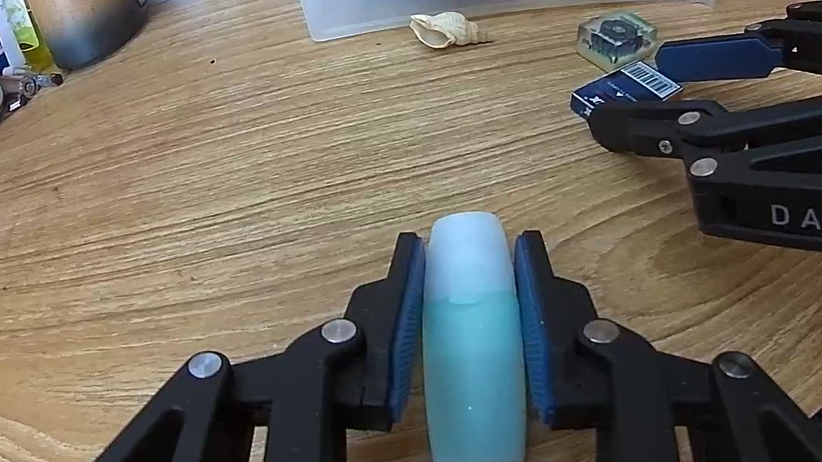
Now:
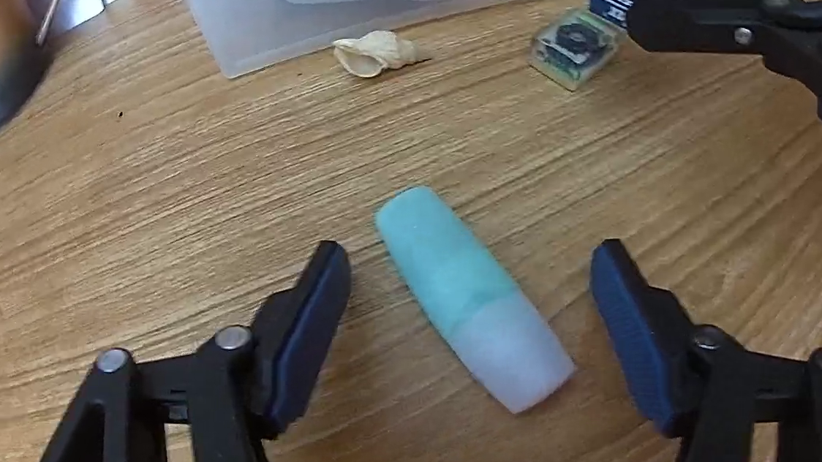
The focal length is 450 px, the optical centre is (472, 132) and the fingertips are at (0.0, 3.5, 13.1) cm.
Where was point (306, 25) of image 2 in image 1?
[390, 9]
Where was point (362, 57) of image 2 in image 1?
[434, 32]
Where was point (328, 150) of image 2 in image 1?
[398, 96]
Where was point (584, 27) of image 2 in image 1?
[625, 23]
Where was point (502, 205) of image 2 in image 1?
[537, 148]
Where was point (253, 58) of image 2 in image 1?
[341, 29]
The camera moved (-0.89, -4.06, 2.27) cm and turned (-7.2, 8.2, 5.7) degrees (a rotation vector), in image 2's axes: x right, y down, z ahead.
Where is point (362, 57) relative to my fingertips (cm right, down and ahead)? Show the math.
In image 1: (434, 32)
Lens distortion: small
Without the rotation = (434, 32) rotated by (7.2, -8.2, -5.7) degrees = (352, -25)
Shift in y = -25 - 57 = -82 px
Pixels from centre = -25 - 132 = -157 px
Depth = (focal length × move down - pixels from centre × move ahead) / shift = (450 × (-4.06) - (-157) × 2.27) / (-82) = (-1827 - (-356.39)) / (-82) = -1470.61 / (-82) = 17.9 cm
Right of the camera ≈ -4.5 cm
Down from the camera ≈ -3.1 cm
From the fingertips = (right, down, depth) - fingertips = (-4.5, -3.1, 17.9) - (0.0, 3.5, 13.1) = (-4.5, -6.6, 4.8) cm
Would the fingertips close on that exact spot? no
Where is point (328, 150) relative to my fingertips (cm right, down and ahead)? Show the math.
In image 1: (398, 96)
Lens distortion: small
Without the rotation = (398, 96) rotated by (7.2, -8.2, -5.7) degrees = (322, 47)
Shift in y = 47 - 150 = -103 px
Pixels from centre = 47 - 132 = -85 px
Depth = (focal length × move down - pixels from centre × move ahead) / shift = (450 × (-4.06) - (-85) × 2.27) / (-103) = (-1827 - (-192.95)) / (-103) = -1634.05 / (-103) = 15.9 cm
Right of the camera ≈ -5.3 cm
Down from the camera ≈ 0.7 cm
From the fingertips = (right, down, depth) - fingertips = (-5.3, 0.7, 15.9) - (0.0, 3.5, 13.1) = (-5.3, -2.8, 2.8) cm
Would the fingertips close on that exact spot? no
